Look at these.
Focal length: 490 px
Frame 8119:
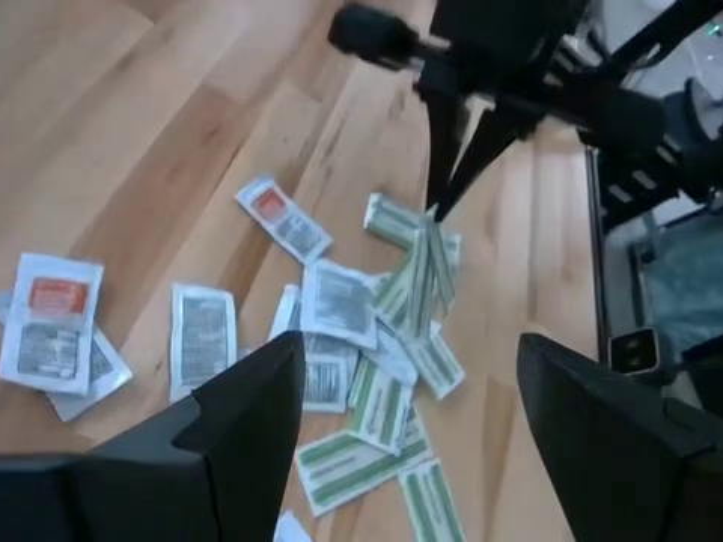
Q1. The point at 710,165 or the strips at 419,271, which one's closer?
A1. The strips at 419,271

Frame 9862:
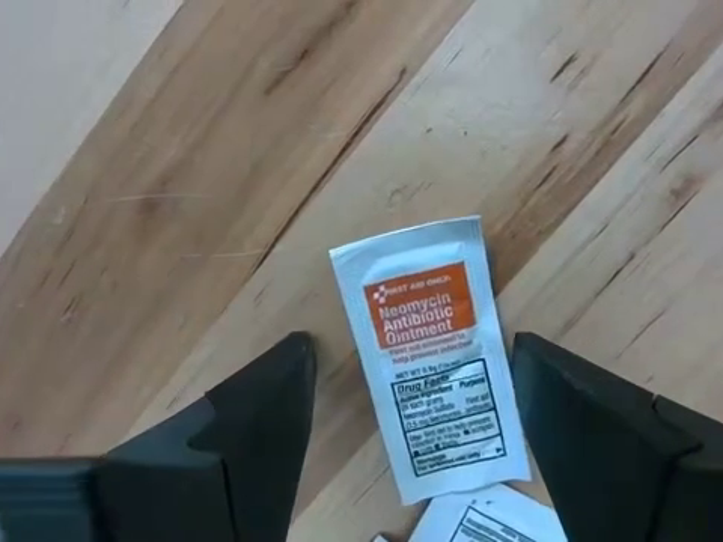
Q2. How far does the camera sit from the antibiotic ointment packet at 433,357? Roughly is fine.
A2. About 9 cm

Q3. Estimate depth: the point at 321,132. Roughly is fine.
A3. About 8 cm

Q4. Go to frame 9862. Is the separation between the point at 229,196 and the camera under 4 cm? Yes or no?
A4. No

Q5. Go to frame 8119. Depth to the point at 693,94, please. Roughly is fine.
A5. About 223 cm

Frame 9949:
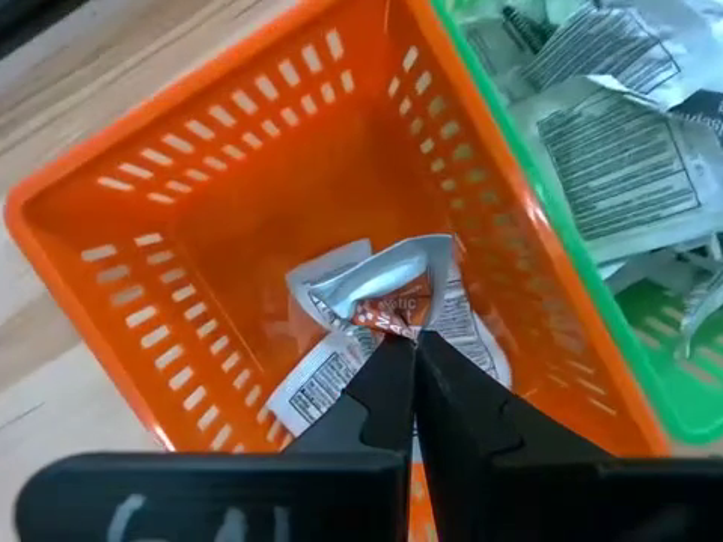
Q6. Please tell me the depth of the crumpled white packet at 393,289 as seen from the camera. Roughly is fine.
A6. About 11 cm

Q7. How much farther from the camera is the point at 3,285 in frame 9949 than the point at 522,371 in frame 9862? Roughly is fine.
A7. 9 cm

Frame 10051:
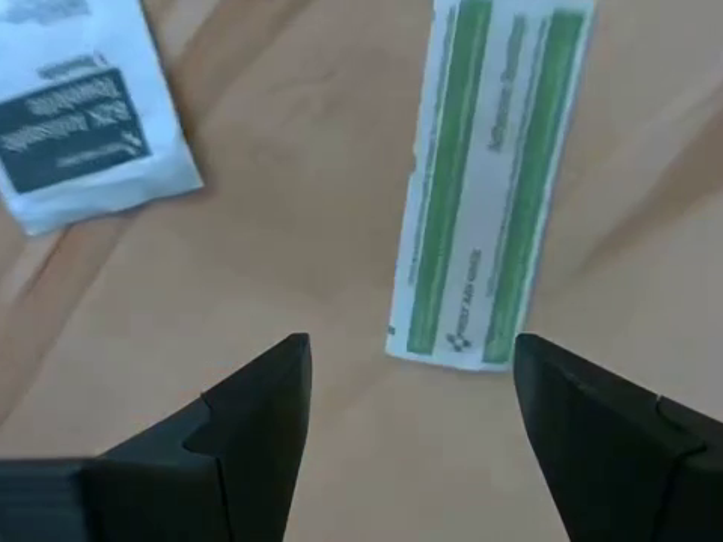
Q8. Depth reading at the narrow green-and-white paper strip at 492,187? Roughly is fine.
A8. About 12 cm

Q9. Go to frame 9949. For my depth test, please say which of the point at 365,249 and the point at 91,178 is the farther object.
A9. The point at 365,249

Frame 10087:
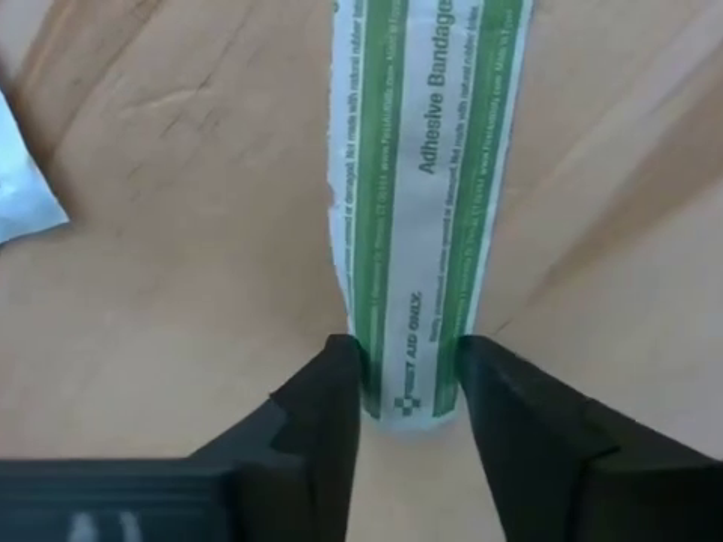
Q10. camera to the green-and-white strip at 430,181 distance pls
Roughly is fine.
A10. About 9 cm

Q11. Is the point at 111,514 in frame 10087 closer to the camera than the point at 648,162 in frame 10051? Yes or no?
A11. Yes

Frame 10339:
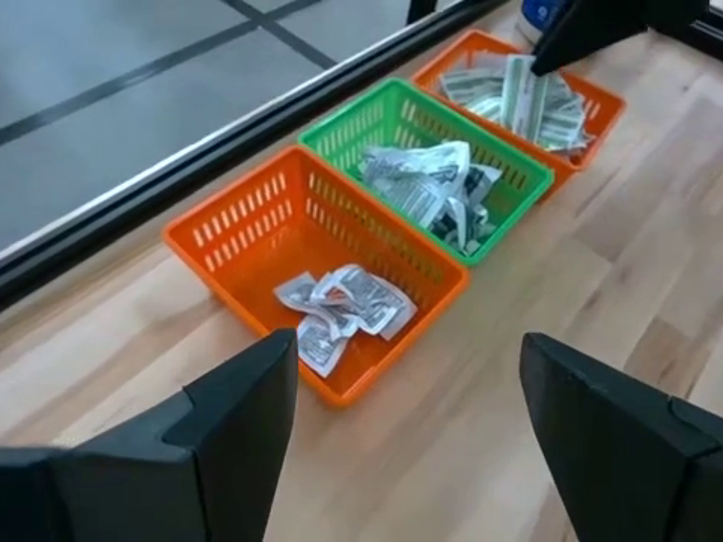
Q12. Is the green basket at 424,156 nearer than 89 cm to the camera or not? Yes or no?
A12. Yes

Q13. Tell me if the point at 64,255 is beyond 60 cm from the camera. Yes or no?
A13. No

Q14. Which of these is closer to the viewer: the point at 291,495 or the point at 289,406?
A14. The point at 289,406

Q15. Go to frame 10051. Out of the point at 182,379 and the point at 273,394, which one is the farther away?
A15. The point at 182,379

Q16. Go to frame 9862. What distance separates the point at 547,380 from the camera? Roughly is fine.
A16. About 9 cm

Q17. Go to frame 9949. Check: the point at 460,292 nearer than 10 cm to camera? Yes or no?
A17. No

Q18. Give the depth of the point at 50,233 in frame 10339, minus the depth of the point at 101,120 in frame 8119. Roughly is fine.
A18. 5 cm

